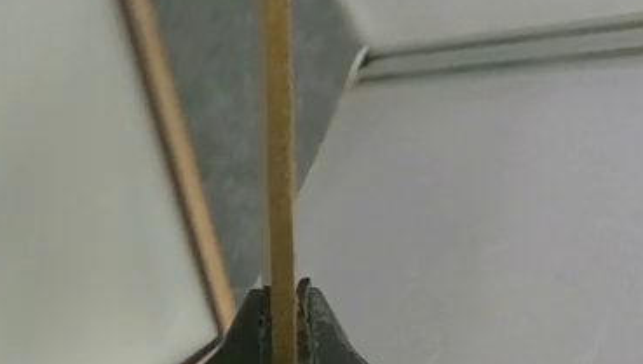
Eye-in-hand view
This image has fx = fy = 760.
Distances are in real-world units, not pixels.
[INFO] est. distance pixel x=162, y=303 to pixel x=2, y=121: 160mm
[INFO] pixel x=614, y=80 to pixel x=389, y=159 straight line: 190mm
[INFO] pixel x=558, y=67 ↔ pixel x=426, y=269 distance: 219mm
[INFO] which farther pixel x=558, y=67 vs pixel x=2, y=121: pixel x=558, y=67
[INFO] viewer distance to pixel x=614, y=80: 606mm
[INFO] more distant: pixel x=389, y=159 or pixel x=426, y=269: pixel x=389, y=159
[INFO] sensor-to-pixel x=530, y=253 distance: 530mm
